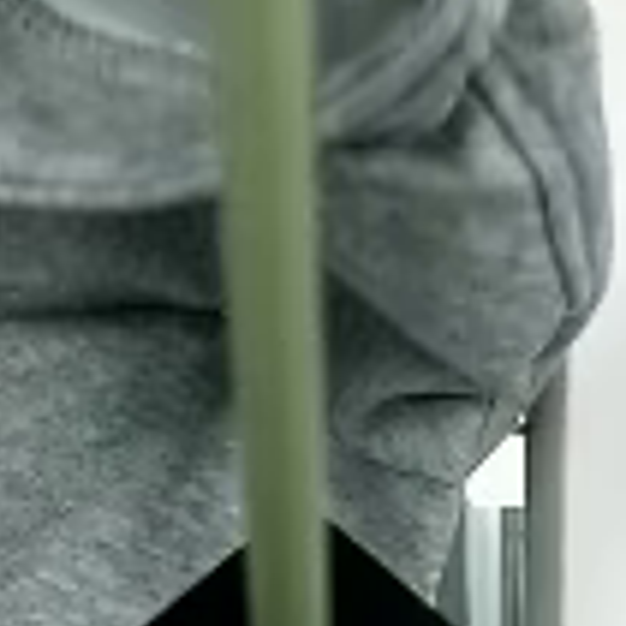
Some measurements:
The camera depth at the spot at pixel (x=599, y=396) is 13.2 in.
From where the picture was taken, the spot at pixel (x=611, y=366) is about 13.3 in away.
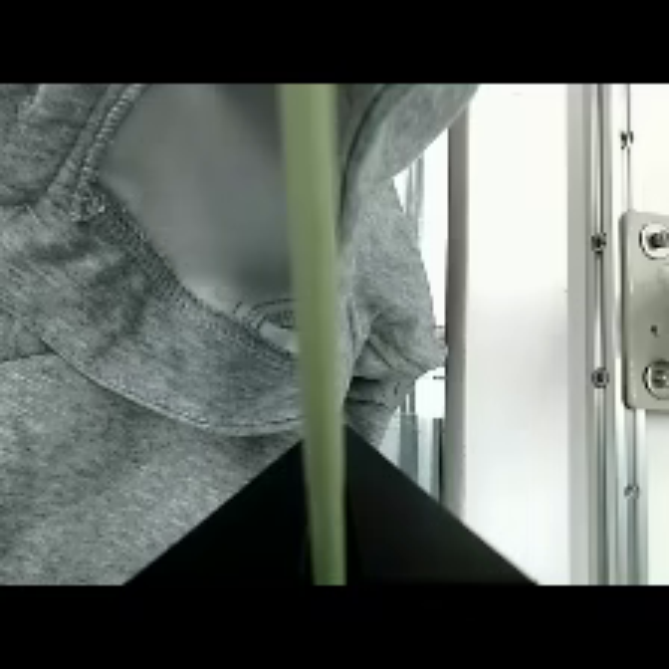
The camera depth at the spot at pixel (x=46, y=371) is 8.4 in.
From where the picture was taken, the spot at pixel (x=479, y=318) is about 13.1 in away.
